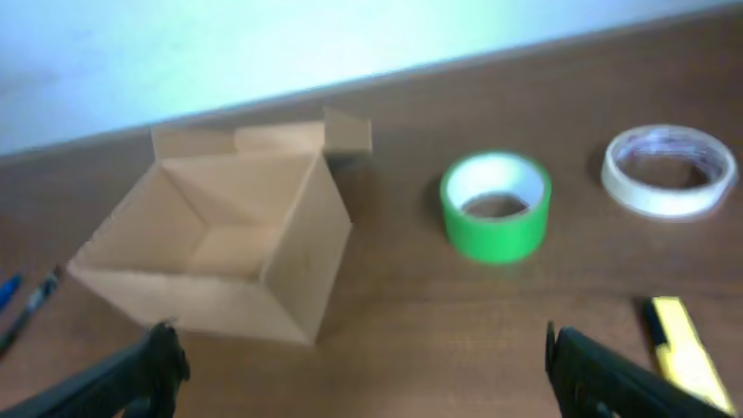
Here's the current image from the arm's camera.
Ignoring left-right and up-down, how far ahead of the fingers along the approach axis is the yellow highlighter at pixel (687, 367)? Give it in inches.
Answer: 3.8in
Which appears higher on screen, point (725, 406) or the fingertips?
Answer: the fingertips
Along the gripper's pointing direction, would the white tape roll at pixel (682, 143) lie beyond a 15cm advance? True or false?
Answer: true
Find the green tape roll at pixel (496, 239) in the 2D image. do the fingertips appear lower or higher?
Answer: lower
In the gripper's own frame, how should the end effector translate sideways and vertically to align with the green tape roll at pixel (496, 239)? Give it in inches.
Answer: 4.0in right, then 3.1in down
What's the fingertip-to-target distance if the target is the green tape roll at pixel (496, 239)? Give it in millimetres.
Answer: 231mm
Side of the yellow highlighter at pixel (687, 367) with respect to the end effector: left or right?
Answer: right
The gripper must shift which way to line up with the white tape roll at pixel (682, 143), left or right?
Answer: right
